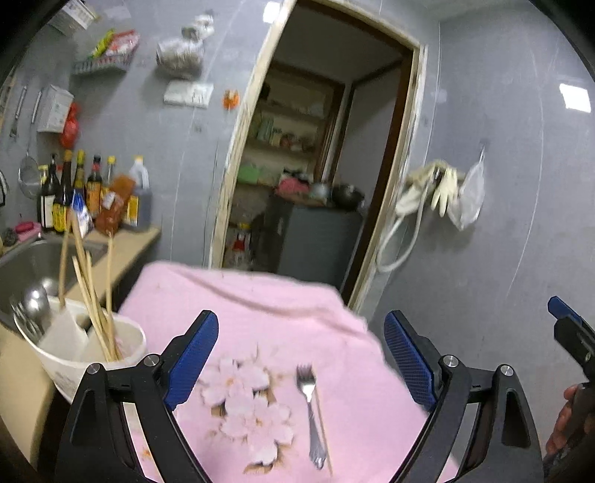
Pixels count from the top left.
Does pixel (257, 231) sit beyond the 400 cm mark from the camera? -> no
Is pixel (275, 73) less than 300 cm away from where the picture was taken? -> yes
I'd like the distance from the camera to pixel (279, 103). Answer in centimetres. Round it. -> 182 cm
For this image, determine the depth of pixel (127, 149). Answer in centimetres. Round it. -> 59 cm
For this photo, is pixel (387, 399) or pixel (219, 90) closer to the camera? -> pixel (387, 399)
How far is pixel (127, 149) located from pixel (279, 103) (centimetres)? Round it. -> 166 cm
